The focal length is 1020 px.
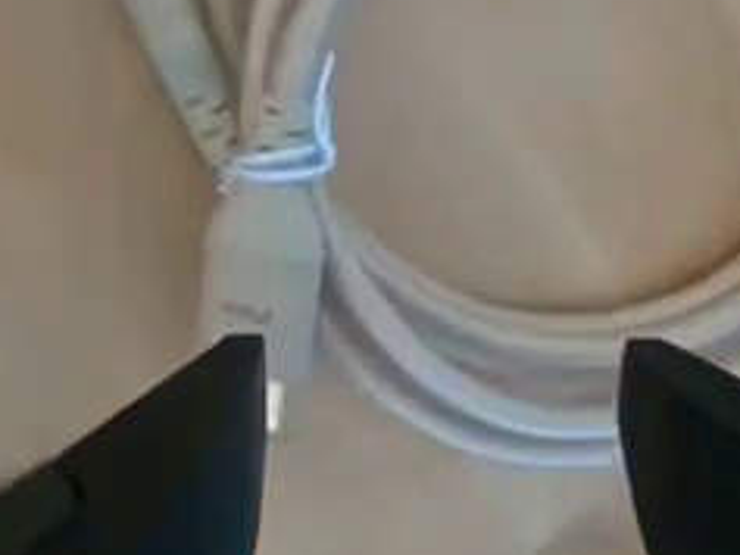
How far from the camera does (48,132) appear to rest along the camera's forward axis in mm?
177

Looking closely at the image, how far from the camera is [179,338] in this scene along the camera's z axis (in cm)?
19.0

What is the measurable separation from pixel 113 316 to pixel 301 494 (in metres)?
0.050

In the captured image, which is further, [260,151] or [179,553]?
[260,151]

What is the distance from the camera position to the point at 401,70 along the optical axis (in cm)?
18.9

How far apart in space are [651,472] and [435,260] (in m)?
0.102

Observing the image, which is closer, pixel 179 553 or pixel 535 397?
pixel 179 553

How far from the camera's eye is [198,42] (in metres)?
0.179

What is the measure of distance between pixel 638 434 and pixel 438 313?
0.098 meters

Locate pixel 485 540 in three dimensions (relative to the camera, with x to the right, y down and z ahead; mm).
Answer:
(23, 53, 212)

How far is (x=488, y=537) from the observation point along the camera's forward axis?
0.694 ft

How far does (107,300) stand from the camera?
0.185 metres

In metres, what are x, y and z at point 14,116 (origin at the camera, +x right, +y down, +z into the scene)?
(-0.062, -0.028, 0.175)

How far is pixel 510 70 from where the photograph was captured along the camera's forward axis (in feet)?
0.636

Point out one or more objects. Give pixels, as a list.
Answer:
- white coiled cable [616, 57]

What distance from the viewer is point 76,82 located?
0.177 meters

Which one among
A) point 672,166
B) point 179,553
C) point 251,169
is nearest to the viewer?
point 179,553

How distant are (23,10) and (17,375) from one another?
6.5cm
